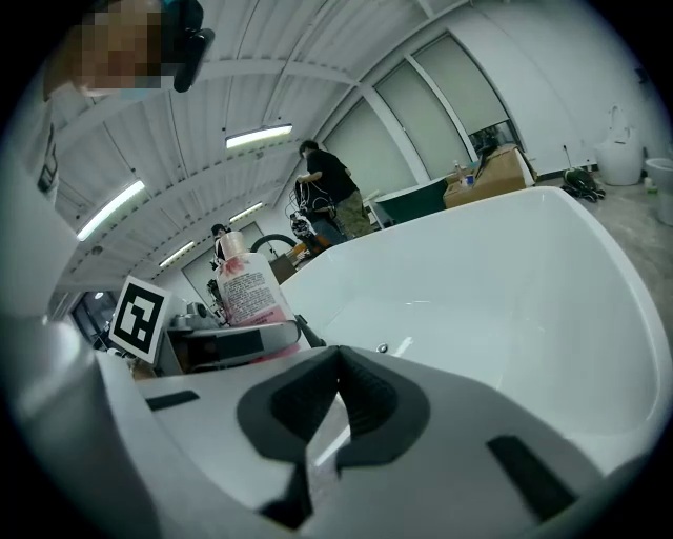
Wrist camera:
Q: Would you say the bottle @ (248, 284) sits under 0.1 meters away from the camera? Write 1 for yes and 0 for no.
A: 0
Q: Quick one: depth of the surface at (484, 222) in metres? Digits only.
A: 0.47
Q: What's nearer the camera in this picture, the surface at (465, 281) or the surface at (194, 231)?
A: surface at (465, 281)
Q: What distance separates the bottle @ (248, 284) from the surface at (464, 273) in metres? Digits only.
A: 0.82
